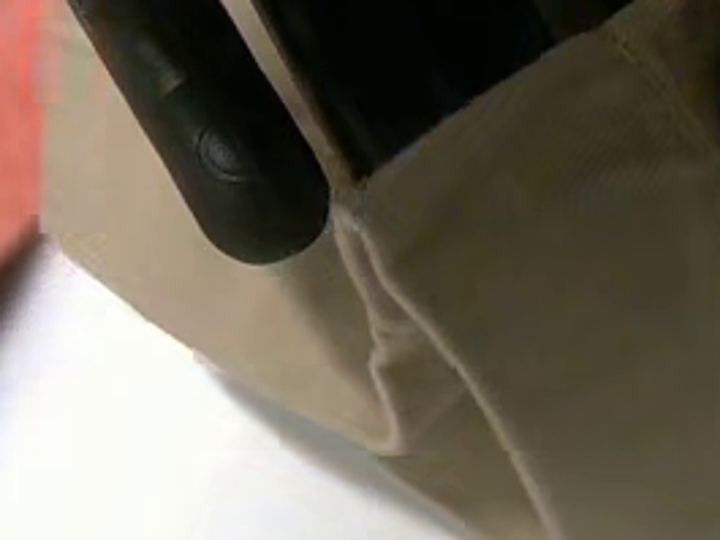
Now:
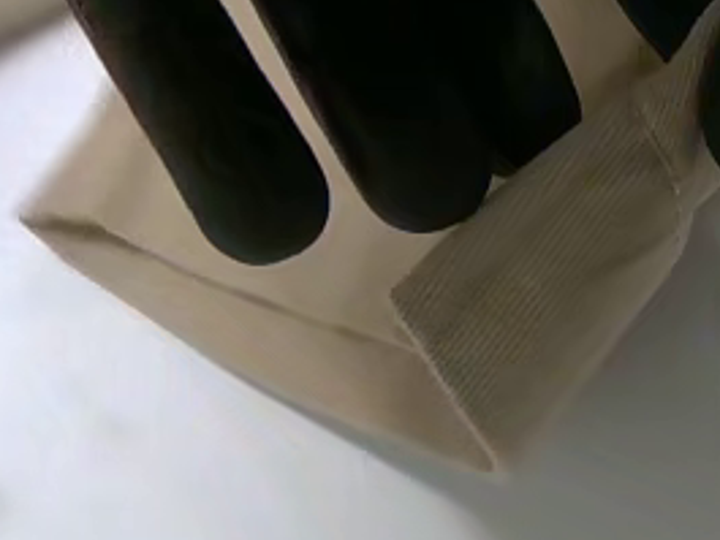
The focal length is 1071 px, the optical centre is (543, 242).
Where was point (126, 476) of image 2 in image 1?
out of view
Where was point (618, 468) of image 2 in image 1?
out of view
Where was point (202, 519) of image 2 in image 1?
out of view
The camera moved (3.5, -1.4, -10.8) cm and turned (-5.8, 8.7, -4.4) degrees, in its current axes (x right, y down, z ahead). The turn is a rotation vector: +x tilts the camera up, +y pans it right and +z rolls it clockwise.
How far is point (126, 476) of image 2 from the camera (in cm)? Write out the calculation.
Same point in image 1: out of view, so can't triangulate
Depth ≈ 31.6 cm
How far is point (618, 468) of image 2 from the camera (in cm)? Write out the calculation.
Same point in image 1: out of view, so can't triangulate
Depth ≈ 27.9 cm
